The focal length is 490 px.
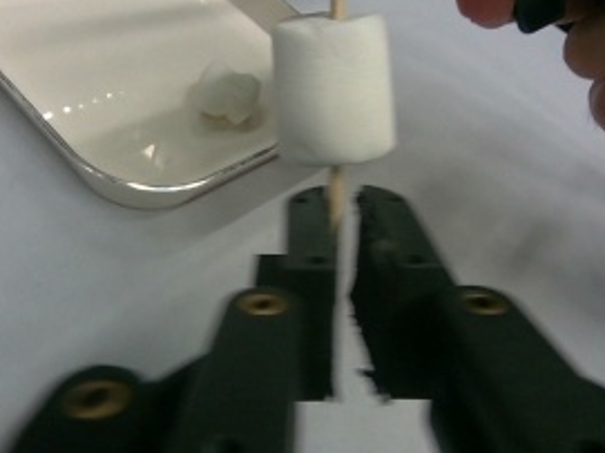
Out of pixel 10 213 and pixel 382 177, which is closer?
pixel 10 213

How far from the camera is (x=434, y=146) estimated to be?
0.843 feet

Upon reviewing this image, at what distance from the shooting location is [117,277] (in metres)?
0.147

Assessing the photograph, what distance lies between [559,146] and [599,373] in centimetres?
16.4

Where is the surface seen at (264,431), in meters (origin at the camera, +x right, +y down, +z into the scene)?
(-0.004, 0.021, 0.051)

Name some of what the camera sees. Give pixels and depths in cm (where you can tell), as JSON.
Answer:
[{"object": "wooden skewer", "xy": [335, 190]}, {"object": "white tray", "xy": [68, 70], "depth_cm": 19.0}, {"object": "small white scrap", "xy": [226, 97], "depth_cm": 19.7}]

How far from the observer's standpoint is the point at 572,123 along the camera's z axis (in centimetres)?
33.9

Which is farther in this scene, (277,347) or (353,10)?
(353,10)

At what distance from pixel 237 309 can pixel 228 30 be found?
0.212 metres

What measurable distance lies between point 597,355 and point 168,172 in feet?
0.624

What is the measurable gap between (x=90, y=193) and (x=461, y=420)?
140 mm

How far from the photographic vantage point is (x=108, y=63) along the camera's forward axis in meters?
0.201

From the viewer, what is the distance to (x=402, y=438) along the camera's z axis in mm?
151

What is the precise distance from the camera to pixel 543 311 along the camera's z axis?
0.687 ft

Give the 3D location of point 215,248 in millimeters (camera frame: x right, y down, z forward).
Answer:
(-30, 8, 166)

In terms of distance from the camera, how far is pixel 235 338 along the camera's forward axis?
0.066 meters

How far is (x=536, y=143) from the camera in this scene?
30.1 cm

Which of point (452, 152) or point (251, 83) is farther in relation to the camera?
point (452, 152)
